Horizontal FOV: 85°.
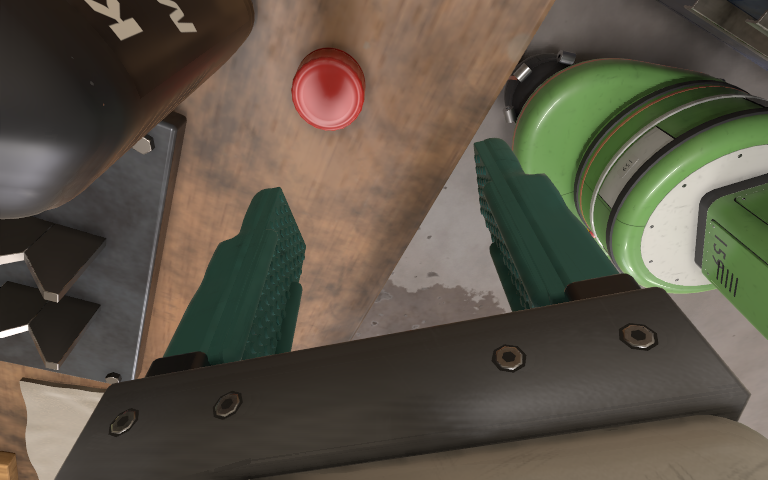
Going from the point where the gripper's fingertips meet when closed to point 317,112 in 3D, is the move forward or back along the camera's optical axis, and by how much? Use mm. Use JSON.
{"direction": "forward", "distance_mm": 73}

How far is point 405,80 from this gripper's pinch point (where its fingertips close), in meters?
0.12

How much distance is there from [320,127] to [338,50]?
0.04 m

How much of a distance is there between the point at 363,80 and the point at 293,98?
1.58 inches

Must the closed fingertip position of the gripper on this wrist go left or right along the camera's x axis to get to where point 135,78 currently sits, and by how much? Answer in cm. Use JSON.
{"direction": "left", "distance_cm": 6.1}

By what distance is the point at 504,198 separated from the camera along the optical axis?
11.0 cm

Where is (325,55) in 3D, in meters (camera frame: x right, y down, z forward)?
(-0.030, -0.095, 0.215)

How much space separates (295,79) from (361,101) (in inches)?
1.40

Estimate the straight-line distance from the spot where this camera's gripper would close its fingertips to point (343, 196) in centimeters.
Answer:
13.3

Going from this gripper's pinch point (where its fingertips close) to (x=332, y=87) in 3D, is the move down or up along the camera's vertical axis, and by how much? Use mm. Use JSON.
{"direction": "up", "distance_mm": 64}

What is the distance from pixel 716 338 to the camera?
1745mm

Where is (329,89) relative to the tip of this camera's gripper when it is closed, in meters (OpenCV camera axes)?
(-0.028, -0.063, 0.066)

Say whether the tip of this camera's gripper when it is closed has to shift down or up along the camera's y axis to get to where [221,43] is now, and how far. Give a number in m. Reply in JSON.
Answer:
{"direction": "up", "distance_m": 0.061}

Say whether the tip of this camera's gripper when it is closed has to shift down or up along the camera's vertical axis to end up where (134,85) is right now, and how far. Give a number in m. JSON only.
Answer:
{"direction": "up", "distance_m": 0.023}

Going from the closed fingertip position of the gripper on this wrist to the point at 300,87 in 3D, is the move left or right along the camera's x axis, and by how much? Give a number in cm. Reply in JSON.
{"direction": "left", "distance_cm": 4.3}

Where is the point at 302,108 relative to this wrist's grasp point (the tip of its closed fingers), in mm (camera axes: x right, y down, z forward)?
(-43, -55, 72)

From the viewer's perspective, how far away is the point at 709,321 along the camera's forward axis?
5.516ft

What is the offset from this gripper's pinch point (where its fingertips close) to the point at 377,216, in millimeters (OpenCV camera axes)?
(-4, -1, 140)

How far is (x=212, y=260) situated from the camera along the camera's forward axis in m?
0.12

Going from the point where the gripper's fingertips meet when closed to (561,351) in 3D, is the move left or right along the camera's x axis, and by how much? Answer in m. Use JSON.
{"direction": "right", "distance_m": 0.025}
